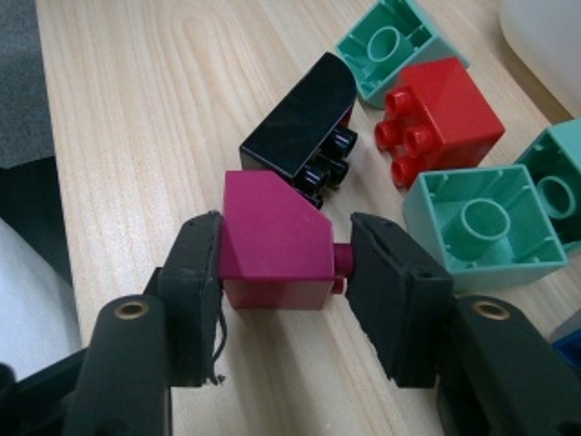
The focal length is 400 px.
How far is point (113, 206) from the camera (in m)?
0.145
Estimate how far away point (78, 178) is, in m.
0.151
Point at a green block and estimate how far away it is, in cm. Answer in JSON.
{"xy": [474, 217], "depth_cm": 11.6}
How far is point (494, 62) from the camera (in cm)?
16.3
